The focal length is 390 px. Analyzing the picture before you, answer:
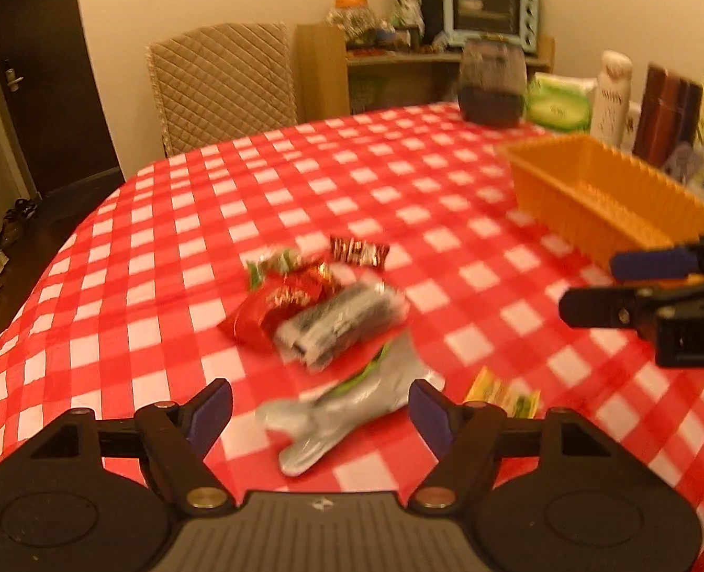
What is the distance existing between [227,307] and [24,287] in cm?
200.7

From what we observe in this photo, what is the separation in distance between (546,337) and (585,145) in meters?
0.334

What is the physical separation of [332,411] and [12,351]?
30.2 cm

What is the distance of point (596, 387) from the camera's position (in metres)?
0.229

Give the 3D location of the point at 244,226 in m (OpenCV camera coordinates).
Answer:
(-0.111, -0.062, 0.393)

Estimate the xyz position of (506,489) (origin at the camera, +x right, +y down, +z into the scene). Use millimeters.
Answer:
(29, 36, 60)

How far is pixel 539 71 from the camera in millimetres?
1260

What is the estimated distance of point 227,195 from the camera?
1.454ft

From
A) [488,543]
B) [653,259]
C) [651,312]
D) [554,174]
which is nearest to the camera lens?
[488,543]

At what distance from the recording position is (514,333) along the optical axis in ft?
0.894

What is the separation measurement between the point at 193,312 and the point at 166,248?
11.6cm

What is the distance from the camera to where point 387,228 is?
1.232 ft

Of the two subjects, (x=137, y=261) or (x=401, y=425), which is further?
(x=137, y=261)

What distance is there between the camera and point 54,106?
6.526 ft

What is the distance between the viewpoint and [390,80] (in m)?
1.414

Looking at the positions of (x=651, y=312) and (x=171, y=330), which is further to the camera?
(x=171, y=330)

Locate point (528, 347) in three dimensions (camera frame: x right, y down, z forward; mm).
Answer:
(129, 44, 262)

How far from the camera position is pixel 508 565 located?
42 millimetres

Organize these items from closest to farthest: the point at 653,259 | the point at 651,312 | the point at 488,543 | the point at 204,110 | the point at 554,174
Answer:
the point at 488,543, the point at 651,312, the point at 653,259, the point at 554,174, the point at 204,110

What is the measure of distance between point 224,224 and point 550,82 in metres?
0.666

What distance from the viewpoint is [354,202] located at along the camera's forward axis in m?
0.420

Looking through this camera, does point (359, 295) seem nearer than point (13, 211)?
Yes

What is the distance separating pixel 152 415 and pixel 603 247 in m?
0.366
